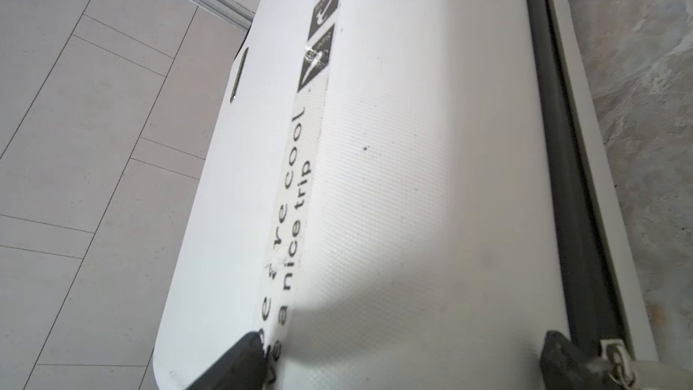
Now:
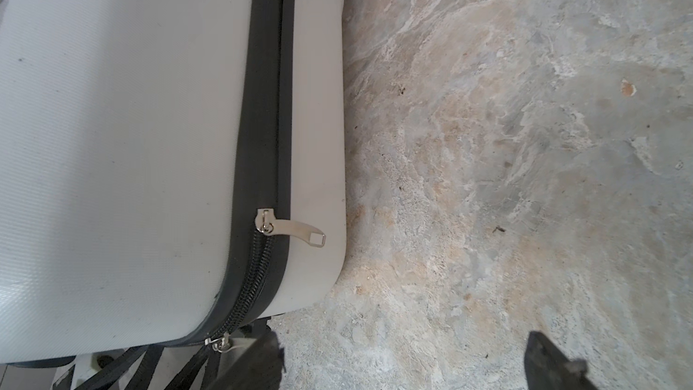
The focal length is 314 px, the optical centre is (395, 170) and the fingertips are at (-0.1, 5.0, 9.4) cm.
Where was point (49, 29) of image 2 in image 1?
[387, 104]
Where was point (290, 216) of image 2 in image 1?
[633, 347]
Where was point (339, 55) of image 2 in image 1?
[589, 94]
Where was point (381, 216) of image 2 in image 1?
out of view
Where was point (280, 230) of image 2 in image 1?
[643, 381]
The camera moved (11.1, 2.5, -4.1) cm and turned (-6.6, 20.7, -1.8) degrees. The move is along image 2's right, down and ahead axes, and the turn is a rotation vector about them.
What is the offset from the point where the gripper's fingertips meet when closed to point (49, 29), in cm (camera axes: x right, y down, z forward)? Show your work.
Match in image 1: (387, 104)
Lens distortion: small
With the camera's turn undone = (387, 104) rotated by (6.6, -20.7, 1.8) degrees = (268, 56)
Disparity in x = 268 - 49 = 219 px
Pixels from centre = 268 - 395 = -127 px
Depth = (focal length × move right - pixels from centre × move ahead) / disparity = (314 × 11.1 - (-127) × (-4.1)) / 219 = (3485.4 - 520.7) / 219 = 2964.7 / 219 = 13.5 cm
Right of the camera ≈ -14.9 cm
Down from the camera ≈ -5.8 cm
From the fingertips = (right, down, depth) - fingertips = (-14.9, -5.8, 13.5) - (-0.1, 5.0, 9.4) = (-14.8, -10.8, 4.1) cm
Between the fingers? no
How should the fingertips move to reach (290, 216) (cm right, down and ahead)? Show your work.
Match in image 1: (633, 347)
Lens distortion: small
With the camera's turn undone = (633, 347) rotated by (6.6, -20.7, 1.8) degrees = (477, 282)
Disparity in x = 477 - 290 = 187 px
Pixels from centre = 477 - 395 = 82 px
Depth = (focal length × move right - pixels from centre × move ahead) / disparity = (314 × 11.1 - 82 × (-4.1)) / 187 = (3485.4 - (-336.2)) / 187 = 3821.6 / 187 = 20.4 cm
Right of the camera ≈ -6.8 cm
Down from the camera ≈ 2.8 cm
From the fingertips = (right, down, depth) - fingertips = (-6.8, 2.8, 20.4) - (-0.1, 5.0, 9.4) = (-6.7, -2.2, 11.0) cm
Between the fingers? no
